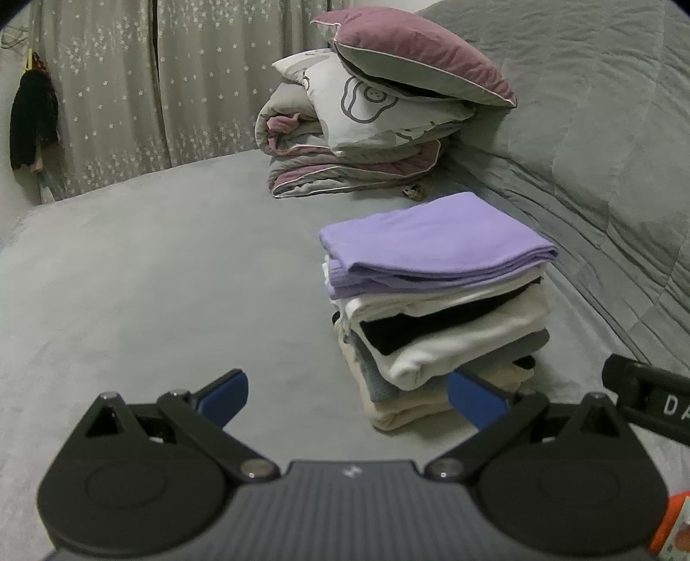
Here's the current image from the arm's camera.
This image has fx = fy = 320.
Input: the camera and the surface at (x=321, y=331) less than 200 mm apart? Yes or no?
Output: no
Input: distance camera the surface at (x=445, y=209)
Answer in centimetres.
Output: 30.9 cm
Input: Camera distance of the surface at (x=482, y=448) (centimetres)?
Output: 6.7 cm
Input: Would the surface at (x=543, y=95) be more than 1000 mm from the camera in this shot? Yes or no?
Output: no
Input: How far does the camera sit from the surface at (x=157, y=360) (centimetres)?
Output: 38.1 cm
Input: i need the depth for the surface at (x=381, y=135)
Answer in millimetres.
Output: 669 mm
